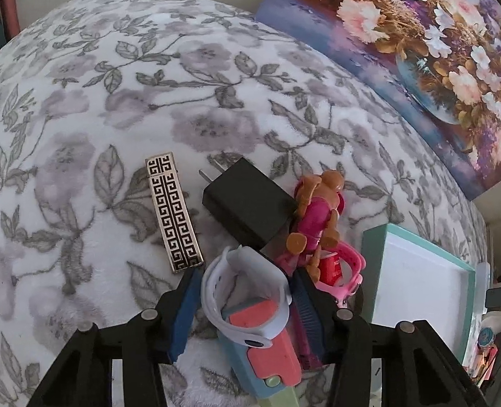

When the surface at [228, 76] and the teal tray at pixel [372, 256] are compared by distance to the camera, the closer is the teal tray at pixel [372, 256].
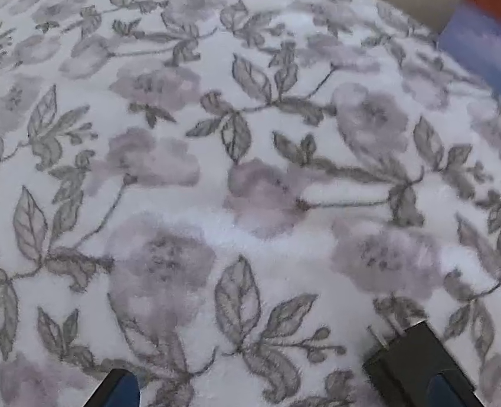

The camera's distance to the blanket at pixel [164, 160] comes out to 9.3 inches.
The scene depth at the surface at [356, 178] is 9.4 inches.
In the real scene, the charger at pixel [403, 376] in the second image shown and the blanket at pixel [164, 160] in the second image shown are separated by 7.6 inches, point to point.
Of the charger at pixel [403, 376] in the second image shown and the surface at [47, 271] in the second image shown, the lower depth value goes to the charger at pixel [403, 376] in the second image shown.
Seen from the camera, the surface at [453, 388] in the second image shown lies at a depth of 3.2 inches.
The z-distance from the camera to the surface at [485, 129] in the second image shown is 11.1 inches.
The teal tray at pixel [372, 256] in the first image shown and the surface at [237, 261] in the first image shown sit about 4.5 inches from each other.
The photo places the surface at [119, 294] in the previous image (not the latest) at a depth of 4.7 inches.
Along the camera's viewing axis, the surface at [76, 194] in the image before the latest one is 5.1 inches out.
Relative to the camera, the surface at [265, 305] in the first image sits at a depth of 5.0 inches.
